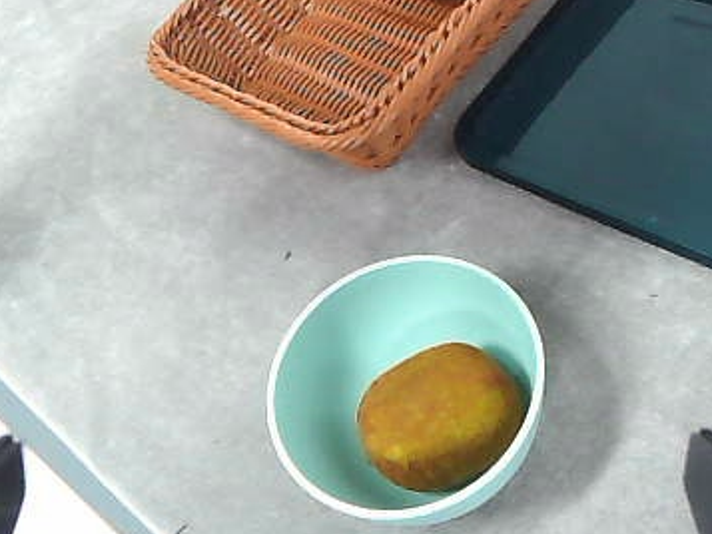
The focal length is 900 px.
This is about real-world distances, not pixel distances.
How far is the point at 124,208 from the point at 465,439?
29.8 centimetres

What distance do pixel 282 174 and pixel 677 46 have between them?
234 mm

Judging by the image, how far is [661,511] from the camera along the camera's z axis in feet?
1.198

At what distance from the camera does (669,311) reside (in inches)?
16.13

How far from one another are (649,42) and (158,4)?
36.9 cm

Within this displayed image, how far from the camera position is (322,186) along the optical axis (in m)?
0.523

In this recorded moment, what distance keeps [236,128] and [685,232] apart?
0.935 feet

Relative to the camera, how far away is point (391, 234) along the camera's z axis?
0.487 m

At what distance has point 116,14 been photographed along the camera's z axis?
690 mm

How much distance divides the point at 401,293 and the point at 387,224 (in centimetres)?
7.8

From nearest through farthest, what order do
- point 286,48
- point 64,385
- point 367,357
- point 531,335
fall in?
1. point 531,335
2. point 367,357
3. point 64,385
4. point 286,48

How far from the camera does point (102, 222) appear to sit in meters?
0.567

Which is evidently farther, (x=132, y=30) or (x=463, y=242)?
(x=132, y=30)

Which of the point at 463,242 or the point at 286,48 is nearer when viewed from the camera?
the point at 463,242

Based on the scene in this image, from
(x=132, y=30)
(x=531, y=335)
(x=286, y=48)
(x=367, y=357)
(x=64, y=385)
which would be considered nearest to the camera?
(x=531, y=335)

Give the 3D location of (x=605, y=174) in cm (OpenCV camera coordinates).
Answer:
(12.7, -4.7, 45.7)

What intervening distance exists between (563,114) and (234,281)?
0.668 ft

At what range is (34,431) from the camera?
496 millimetres

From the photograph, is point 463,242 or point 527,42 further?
point 527,42

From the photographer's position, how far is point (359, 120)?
1.488ft

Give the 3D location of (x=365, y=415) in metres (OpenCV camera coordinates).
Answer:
(0.004, 0.063, 0.382)

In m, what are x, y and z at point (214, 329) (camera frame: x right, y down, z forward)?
(-0.077, 0.034, 0.490)

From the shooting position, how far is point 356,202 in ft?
1.665
